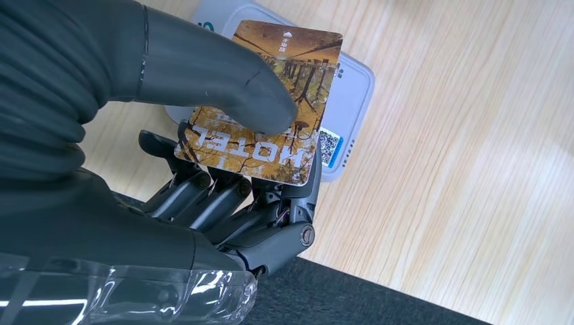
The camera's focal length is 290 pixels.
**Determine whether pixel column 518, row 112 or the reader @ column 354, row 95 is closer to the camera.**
The reader @ column 354, row 95, it seems.

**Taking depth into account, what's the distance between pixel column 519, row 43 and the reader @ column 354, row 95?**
They're about 8.0 inches apart.

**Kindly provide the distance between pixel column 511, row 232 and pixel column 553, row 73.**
About 6.6 inches apart.

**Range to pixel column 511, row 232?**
I'd say 11.7 inches.

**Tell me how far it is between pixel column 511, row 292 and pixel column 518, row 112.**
The distance is about 7.5 inches.

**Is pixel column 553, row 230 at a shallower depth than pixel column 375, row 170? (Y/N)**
N.

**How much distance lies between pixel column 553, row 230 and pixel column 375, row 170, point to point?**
roughly 9.5 inches

